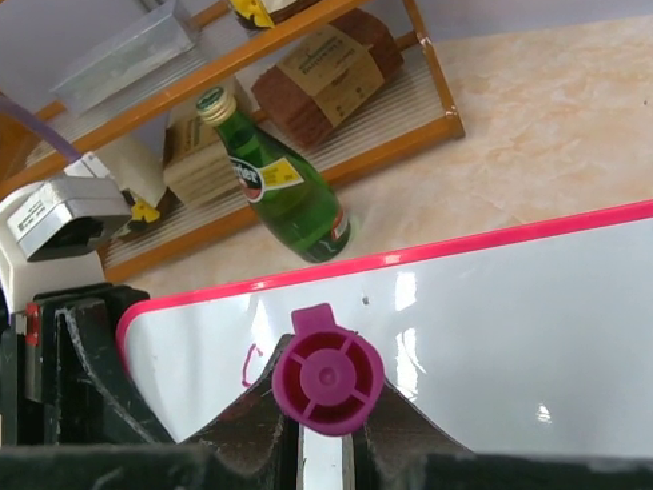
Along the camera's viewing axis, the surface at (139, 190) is 62.7 cm out.
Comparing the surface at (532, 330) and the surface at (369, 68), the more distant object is the surface at (369, 68).
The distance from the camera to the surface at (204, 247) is 61.3 cm.
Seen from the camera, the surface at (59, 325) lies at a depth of 25.0 cm.
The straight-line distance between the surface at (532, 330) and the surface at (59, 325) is 21.1 cm.
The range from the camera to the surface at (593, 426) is 16.9 cm.
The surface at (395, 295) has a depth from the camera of 19.9 cm.
